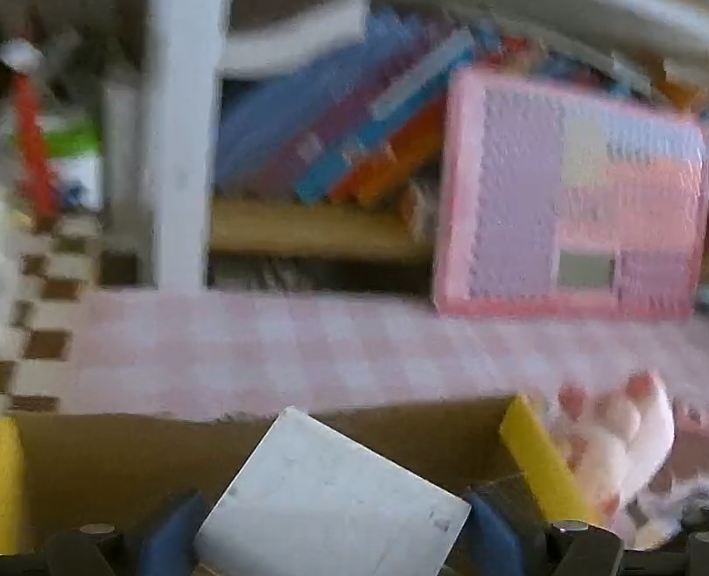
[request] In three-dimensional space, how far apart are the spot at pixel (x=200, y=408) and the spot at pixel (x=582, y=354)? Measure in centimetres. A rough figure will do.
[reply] roughly 34 cm
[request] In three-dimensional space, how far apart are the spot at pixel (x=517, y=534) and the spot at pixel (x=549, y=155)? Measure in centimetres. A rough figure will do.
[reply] roughly 52 cm
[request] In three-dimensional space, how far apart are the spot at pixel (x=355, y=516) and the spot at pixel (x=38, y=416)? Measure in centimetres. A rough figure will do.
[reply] roughly 17 cm
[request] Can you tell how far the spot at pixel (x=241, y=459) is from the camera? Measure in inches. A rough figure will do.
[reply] roughly 11 in
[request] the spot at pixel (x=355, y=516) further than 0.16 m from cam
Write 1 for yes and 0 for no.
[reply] 0
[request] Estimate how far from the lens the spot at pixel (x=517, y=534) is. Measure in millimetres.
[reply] roughly 100 mm
